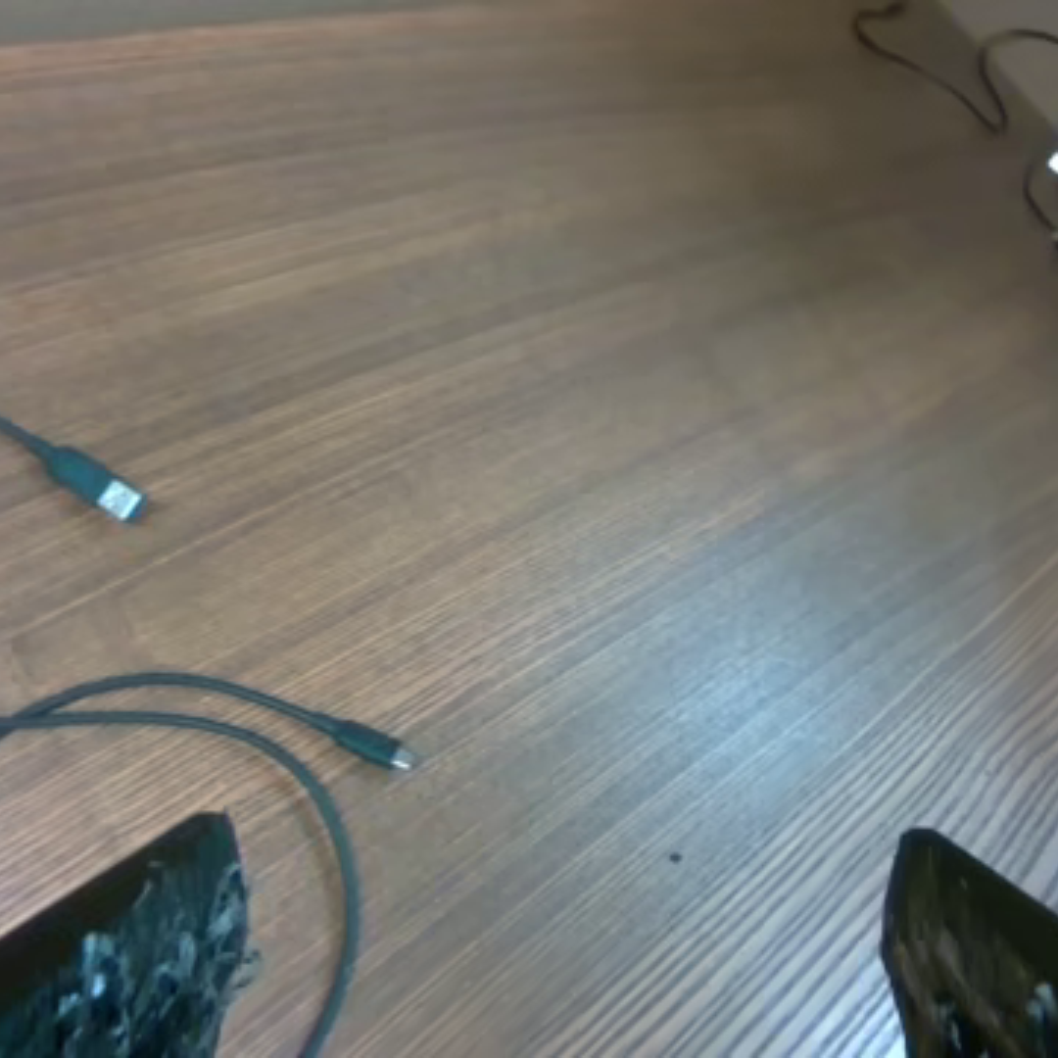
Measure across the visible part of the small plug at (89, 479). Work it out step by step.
Real size ≈ 4.3 cm
Endpoints: (47, 453), (140, 511)
Size in the image = sqrt((140 - 47)^2 + (511 - 453)^2) = 110 px
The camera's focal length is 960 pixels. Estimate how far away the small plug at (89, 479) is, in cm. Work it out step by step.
Depth = focal length * real size / size in the image = 960 * 4.3 / 110 = 37.5 cm
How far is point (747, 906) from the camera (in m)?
0.403
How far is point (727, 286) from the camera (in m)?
0.590
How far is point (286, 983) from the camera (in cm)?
32.2
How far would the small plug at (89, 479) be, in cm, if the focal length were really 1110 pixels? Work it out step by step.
Depth = focal length * real size / size in the image = 1110 * 4.3 / 110 = 43.4 cm
